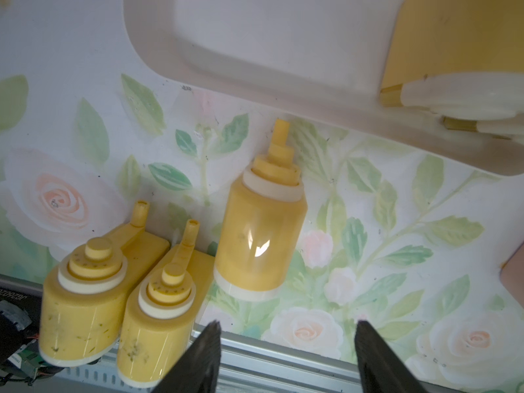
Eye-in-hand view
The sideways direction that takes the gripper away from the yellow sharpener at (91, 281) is right.
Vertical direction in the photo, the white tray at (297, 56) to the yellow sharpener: down.
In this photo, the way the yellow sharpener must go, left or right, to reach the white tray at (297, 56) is right.
